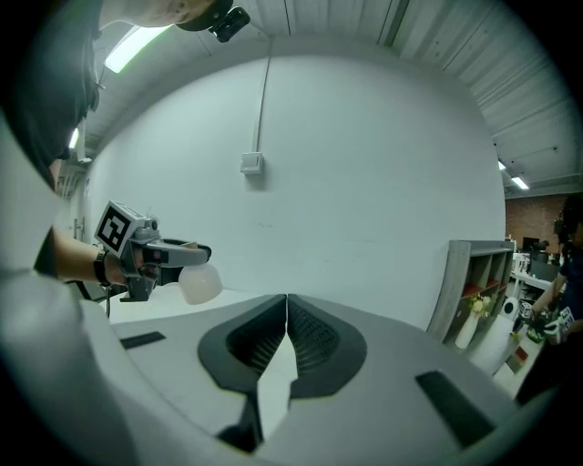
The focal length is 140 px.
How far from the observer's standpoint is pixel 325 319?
0.225 ft

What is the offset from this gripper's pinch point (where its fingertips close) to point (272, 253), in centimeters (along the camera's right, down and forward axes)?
(-7.3, 4.3, 46.8)

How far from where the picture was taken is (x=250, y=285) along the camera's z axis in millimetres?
593

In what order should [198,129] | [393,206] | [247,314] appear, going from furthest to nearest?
[198,129], [393,206], [247,314]

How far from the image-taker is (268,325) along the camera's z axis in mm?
83

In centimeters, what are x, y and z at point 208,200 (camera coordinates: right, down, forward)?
(-40.4, -14.6, 59.9)

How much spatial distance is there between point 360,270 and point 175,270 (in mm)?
612

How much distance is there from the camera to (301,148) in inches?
21.27

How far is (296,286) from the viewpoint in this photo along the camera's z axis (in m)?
0.569

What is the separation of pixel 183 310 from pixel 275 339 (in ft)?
1.785

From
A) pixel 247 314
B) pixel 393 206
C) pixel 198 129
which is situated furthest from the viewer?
pixel 198 129

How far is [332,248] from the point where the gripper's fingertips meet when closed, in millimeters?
472

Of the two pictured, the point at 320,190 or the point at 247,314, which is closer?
the point at 247,314

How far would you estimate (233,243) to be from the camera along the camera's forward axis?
59.2 centimetres

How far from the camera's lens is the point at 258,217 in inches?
22.62

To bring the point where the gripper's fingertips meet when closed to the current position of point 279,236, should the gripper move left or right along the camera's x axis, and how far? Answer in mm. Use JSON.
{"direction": "left", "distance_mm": 46}

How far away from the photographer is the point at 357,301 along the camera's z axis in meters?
0.542

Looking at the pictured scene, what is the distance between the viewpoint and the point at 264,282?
58.4 centimetres

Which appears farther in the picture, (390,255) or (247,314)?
(390,255)

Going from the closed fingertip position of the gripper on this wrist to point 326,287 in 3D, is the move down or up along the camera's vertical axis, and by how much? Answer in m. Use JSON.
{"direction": "down", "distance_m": 0.188}

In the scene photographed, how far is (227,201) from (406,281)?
911 millimetres

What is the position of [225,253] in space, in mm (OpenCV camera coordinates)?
(-308, 105, 600)

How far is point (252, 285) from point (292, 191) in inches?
17.73

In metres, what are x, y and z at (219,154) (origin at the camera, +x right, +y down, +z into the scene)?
(-0.358, -0.378, 0.582)

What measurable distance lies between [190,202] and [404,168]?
1050 mm

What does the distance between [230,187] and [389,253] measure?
766 millimetres
